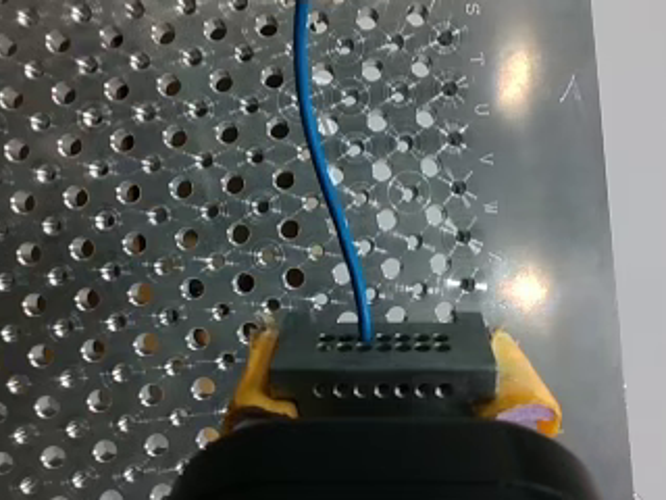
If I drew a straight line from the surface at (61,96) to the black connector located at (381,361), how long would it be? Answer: 19.8 centimetres
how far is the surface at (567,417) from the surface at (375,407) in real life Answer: 17.4 centimetres
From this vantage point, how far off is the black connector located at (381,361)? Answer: 11.2 centimetres
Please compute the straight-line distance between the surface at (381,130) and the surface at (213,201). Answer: 7.3 centimetres
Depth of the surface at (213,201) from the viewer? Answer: 25.2 centimetres
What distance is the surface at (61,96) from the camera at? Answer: 25.3 centimetres
